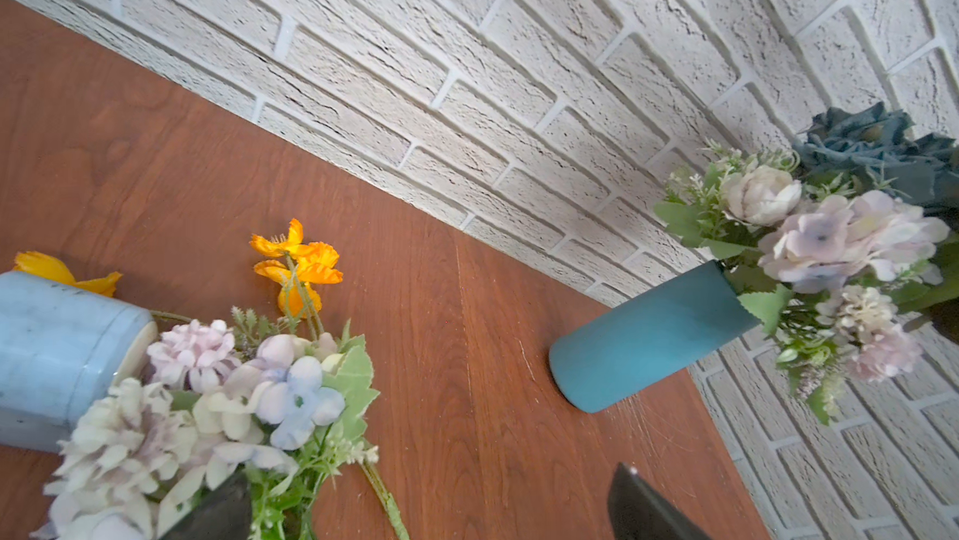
Would a person facing the camera need to reach to their right to get the teal vase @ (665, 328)? Answer: no
If the camera moved only as far as the orange flower @ (36, 261) is away, would it still fall short of the teal vase? Answer: yes
A person stands across from the camera looking straight at it. To that person, is the orange flower @ (36, 261) on the left or right side of the teal vase? Answer: right
Does reaching the orange flower @ (36, 261) with the camera take a longer move than reaching the teal vase? Answer: no
